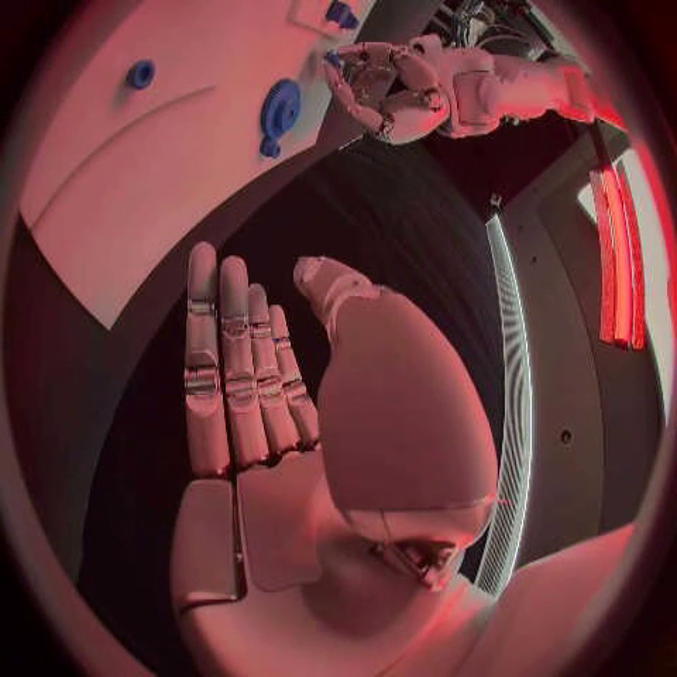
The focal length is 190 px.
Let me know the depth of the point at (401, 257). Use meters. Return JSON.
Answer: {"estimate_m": 1.07}
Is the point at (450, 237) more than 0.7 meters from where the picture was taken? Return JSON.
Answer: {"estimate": true}
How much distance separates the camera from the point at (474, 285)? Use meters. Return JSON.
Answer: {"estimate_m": 1.44}
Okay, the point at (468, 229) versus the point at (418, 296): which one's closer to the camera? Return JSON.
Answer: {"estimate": "point at (418, 296)"}
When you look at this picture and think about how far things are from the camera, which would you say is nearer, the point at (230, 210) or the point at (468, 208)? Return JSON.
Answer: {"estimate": "point at (230, 210)"}
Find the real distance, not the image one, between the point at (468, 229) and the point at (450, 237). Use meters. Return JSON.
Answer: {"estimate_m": 0.68}
